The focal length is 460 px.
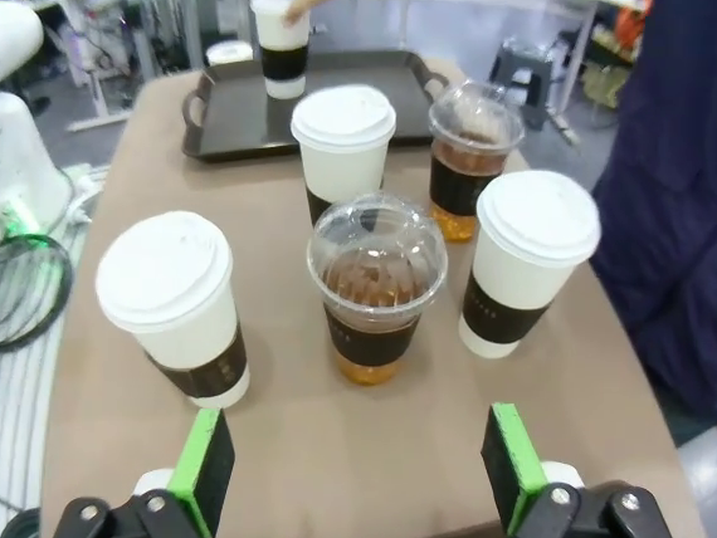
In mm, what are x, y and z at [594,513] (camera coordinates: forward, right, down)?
(82, 53, 54)

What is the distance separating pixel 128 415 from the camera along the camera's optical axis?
1.178 ft

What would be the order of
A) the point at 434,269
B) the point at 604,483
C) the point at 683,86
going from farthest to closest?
the point at 683,86, the point at 604,483, the point at 434,269

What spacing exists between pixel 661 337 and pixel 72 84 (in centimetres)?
350.6

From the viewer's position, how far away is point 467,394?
1.261ft

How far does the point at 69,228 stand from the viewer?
27.32 inches

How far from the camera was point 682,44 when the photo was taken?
13.09 inches

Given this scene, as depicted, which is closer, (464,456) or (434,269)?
(434,269)

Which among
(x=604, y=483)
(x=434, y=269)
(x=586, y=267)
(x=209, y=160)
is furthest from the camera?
(x=209, y=160)

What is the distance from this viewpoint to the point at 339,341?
1.104 feet

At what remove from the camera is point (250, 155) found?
1.906 feet

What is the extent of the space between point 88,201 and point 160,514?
785 millimetres

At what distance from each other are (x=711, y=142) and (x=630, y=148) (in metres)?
0.122

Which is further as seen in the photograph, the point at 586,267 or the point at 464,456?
the point at 586,267

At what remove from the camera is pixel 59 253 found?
648mm

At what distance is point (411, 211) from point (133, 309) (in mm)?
175

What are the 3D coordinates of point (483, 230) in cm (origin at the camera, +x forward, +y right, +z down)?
(31.6, 8.9, -2.8)

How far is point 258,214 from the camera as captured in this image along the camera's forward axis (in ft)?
1.715

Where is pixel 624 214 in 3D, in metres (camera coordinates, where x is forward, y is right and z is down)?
(0.489, 0.324, -0.070)

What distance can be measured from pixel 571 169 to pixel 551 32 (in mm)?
2251

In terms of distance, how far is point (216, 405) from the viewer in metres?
0.361

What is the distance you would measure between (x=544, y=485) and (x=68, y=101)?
3293 millimetres

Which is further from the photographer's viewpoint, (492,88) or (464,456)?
(492,88)
